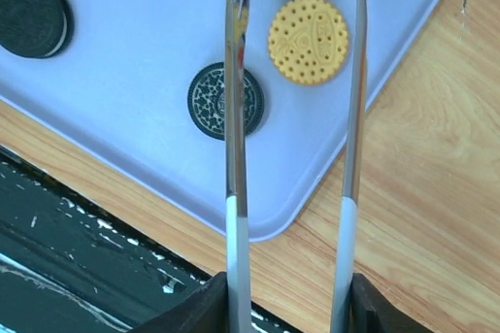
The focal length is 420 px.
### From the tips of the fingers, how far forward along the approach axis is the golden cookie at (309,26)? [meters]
0.162 meters

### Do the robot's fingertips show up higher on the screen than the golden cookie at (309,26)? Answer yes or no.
no

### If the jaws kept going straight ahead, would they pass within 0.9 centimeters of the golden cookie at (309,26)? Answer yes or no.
no

